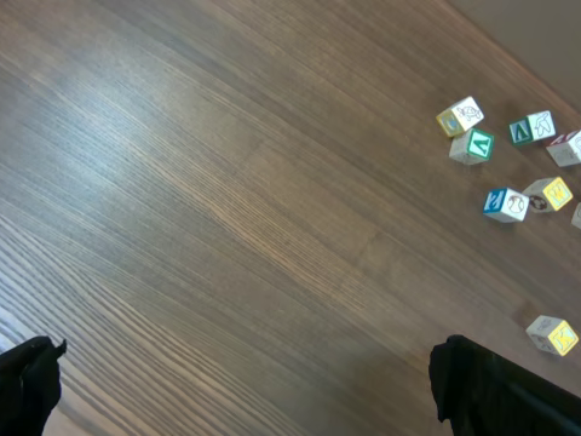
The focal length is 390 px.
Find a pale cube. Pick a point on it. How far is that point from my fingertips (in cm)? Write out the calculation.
Where the fingertips would meet: pixel (246, 358), depth ≈ 9.5 cm
Pale cube: pixel (550, 332), depth ≈ 44.2 cm
Ahead = object depth - fingertip depth = 44.2 - 9.5 = 34.7 cm
Right of the fingertips ≈ 34.1 cm
Down from the fingertips ≈ 9.5 cm
Total distance = √(ahead² + right² + down²) = √(34.7² + 34.1² + 9.5²) = 49.6 cm
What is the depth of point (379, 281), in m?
0.444
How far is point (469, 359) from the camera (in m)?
0.084
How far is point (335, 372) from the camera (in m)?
0.428
